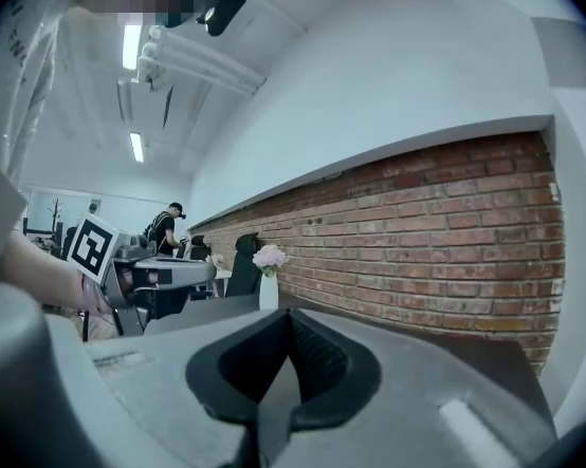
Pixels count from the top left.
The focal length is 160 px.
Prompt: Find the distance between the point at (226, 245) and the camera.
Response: Depth: 189.6 centimeters.

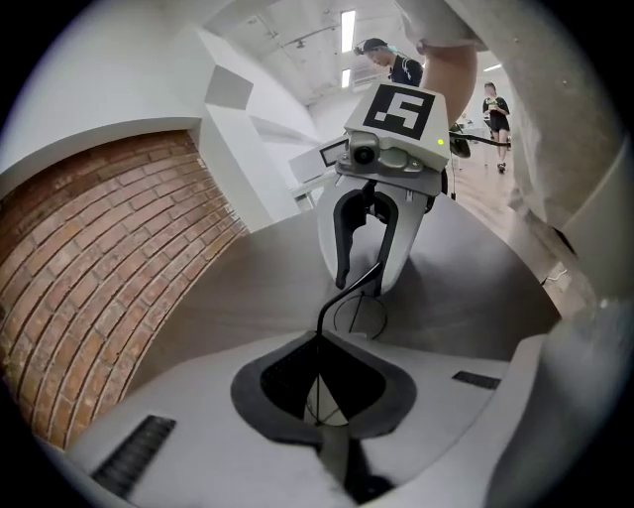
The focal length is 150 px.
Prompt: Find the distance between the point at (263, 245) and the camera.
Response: Depth: 44.3 centimeters.

